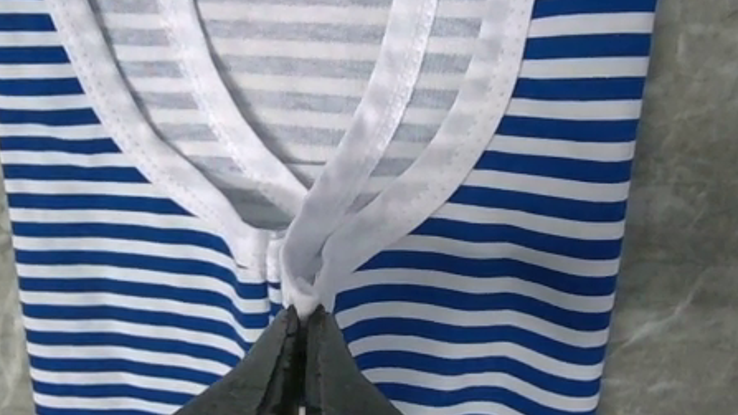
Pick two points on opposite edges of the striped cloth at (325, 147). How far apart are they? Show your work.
Actual span ≈ 18.6 cm
Opposite edges: (0, 147), (633, 147)
Apparent span = 633 - 0 = 633 px
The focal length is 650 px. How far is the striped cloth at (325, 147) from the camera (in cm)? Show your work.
Distance from the camera = focal length · actual span / apparent span = 650 · 18.6 / 633 = 19.1 cm
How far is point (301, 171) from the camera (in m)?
0.188
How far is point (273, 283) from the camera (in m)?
0.189
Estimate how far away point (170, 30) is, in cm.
18.5
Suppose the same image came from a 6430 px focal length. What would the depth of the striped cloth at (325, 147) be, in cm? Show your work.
Distance from the camera = focal length · actual span / apparent span = 6430 · 18.6 / 633 = 188.9 cm
